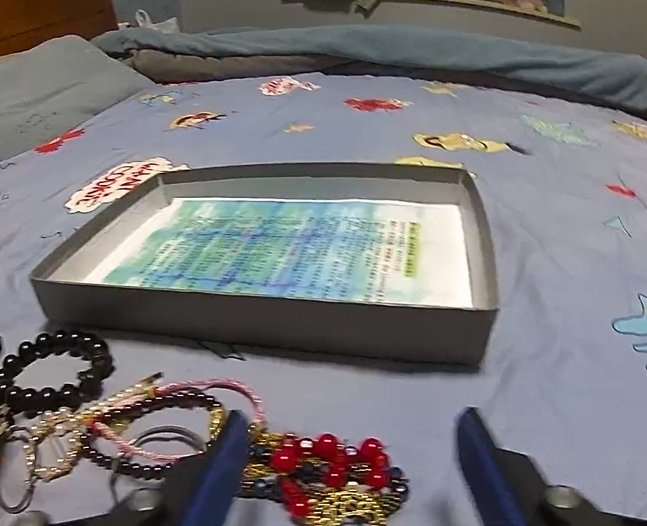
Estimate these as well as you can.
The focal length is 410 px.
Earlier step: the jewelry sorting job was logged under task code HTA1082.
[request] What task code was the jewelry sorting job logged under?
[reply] The job was logged under task code HTA1082.
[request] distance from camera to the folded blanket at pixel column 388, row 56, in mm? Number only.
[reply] 1061
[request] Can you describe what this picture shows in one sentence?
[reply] A shallow grey box with a printed blue-green and white sheet inside sits on a blue cartoon-patterned bedsheet, with a pile of beaded jewelry in front of it near the gripper's open fingers.
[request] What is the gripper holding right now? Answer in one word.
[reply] Nothing
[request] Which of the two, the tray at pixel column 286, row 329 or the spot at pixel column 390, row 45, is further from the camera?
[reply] spot at pixel column 390, row 45
